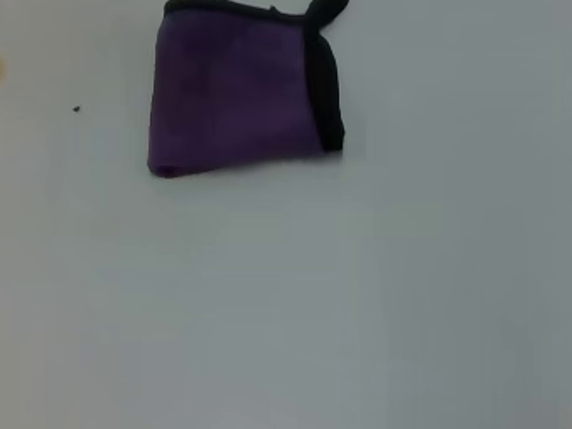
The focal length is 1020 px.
How far is pixel [257, 54] from me, looking through this camera (m)? 0.587 meters
How far off is the purple rag near [238, 88] from whoever took this picture (m)? 0.574 meters
Let me know the depth of pixel [100, 127]. Give it in m. 0.582 meters
is pixel [135, 117] closer than 0.24 meters to the camera no
Pixel [0, 255] — depth (m)? 0.541 meters
